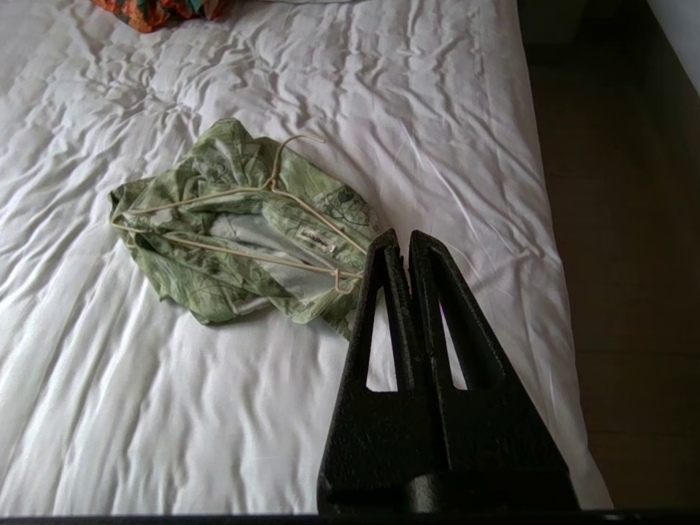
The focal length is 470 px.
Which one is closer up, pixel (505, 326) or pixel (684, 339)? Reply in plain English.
pixel (505, 326)
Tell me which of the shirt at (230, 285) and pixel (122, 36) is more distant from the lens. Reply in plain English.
Pixel (122, 36) is more distant.
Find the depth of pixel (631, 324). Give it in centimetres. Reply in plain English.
Pixel (631, 324) sits about 127.4 centimeters away.
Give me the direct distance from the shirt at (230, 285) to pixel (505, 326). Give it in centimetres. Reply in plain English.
It's about 34.5 centimeters.
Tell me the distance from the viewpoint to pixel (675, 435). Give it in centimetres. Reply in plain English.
That's 110.1 centimeters.
